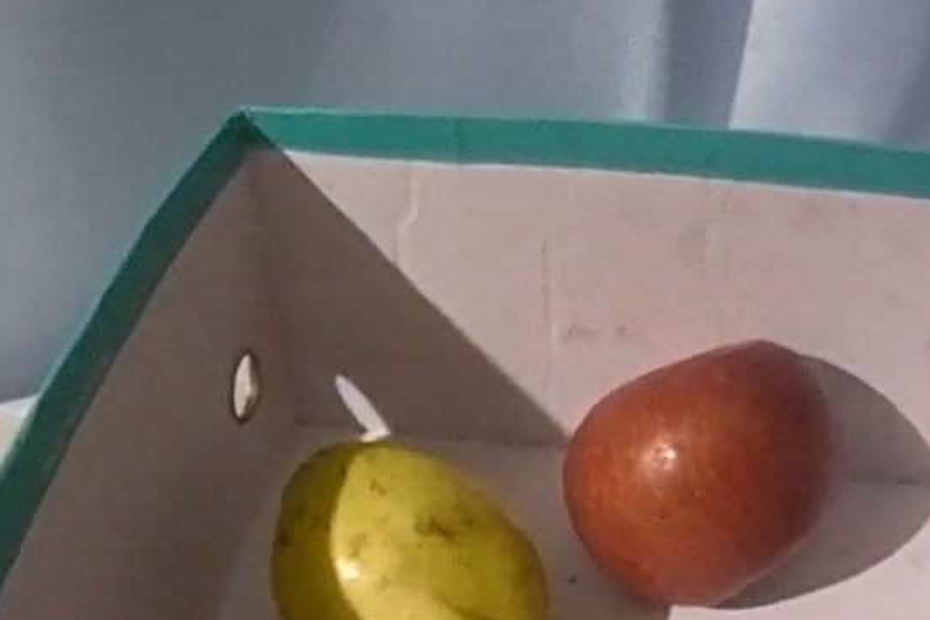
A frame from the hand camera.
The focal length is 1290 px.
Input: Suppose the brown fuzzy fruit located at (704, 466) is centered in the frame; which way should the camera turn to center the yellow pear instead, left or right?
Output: Left.
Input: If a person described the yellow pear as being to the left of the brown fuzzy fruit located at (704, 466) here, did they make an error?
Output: No.
